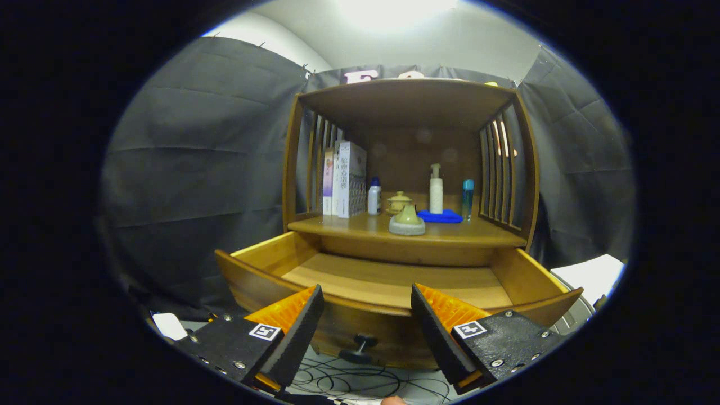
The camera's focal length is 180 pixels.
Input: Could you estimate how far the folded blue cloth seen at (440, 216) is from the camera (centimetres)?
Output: Roughly 48.4 cm from the viewpoint.
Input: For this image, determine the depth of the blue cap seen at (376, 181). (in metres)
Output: 0.573 m.
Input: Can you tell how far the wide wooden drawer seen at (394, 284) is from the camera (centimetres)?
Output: Its depth is about 35.2 cm.
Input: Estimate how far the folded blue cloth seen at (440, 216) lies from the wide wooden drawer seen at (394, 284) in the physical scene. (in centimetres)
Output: Around 25.3 cm.
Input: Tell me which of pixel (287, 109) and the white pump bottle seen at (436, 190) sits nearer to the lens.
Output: The white pump bottle seen at (436, 190) is closer to the camera.
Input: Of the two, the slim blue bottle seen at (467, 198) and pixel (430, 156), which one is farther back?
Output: Pixel (430, 156), by depth.
